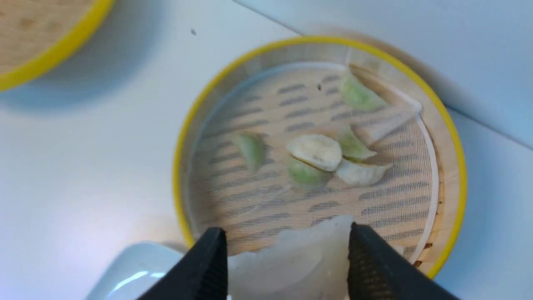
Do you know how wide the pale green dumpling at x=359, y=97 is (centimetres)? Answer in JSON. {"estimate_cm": 2.3}
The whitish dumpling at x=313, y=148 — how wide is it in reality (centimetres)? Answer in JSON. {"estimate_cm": 3.0}
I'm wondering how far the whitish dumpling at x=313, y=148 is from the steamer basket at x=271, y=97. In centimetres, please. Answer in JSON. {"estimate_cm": 7.5}
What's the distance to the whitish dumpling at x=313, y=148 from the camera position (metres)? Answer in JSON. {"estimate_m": 0.354}
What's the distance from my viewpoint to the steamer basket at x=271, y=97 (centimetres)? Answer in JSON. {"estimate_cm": 38.7}
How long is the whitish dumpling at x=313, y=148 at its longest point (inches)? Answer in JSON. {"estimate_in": 2.0}
